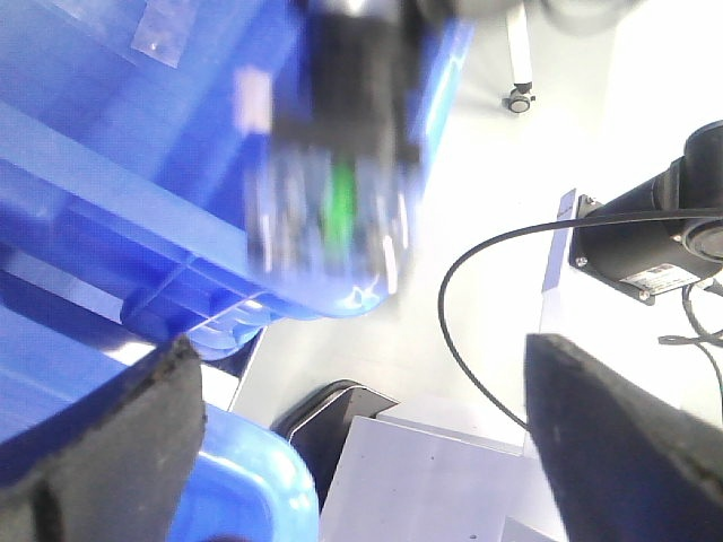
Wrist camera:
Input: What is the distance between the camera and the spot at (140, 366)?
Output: 3.6 in
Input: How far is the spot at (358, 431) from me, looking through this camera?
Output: 36.9 in
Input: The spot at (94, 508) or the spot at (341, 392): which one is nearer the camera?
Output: The spot at (94, 508)
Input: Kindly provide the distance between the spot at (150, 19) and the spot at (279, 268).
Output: 11.1 in
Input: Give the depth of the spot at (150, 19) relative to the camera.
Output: 14.6 in
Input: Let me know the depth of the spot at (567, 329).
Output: 19.2 in
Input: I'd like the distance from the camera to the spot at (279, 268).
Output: 6.5 in
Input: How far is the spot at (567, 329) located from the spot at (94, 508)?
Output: 18.5 in
